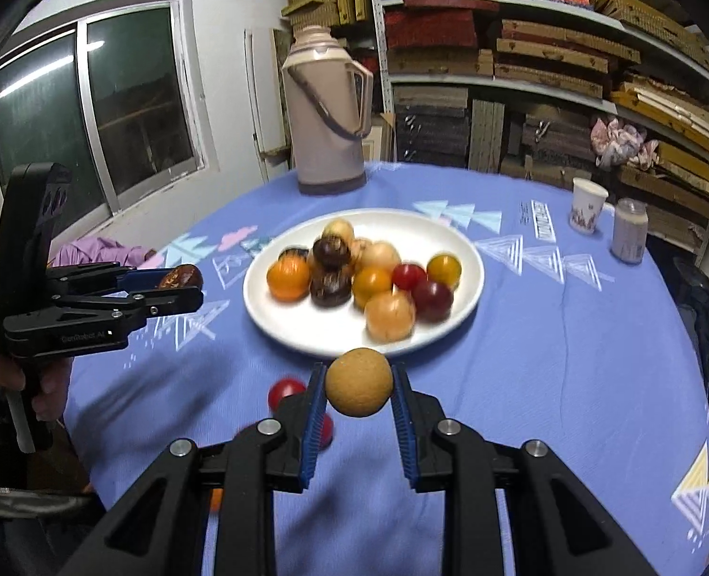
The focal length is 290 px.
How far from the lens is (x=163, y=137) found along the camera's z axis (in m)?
1.113

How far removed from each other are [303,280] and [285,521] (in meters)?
0.222

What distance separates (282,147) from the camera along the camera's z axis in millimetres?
1617

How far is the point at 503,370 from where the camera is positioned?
219 millimetres

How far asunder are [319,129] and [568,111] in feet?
4.090

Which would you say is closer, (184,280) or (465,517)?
(465,517)

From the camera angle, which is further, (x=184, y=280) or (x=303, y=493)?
(x=184, y=280)

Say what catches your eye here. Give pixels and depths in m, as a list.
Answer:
- desk (552, 368): 0.209 m
- small tan longan (358, 388): 0.103 m

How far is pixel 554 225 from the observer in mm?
418

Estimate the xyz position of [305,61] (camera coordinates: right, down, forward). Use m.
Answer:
(-0.095, -0.437, 0.429)

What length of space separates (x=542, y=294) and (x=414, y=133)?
1.341 m

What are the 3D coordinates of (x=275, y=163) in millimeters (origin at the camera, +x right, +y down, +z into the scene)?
(-486, -774, 1643)

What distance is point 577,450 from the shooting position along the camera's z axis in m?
0.144

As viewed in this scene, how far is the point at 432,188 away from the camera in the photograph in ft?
1.874

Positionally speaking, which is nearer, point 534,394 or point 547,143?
point 534,394

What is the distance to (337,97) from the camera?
1.593 feet

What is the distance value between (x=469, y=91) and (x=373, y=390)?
1513 millimetres

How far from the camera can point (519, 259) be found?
0.343 m
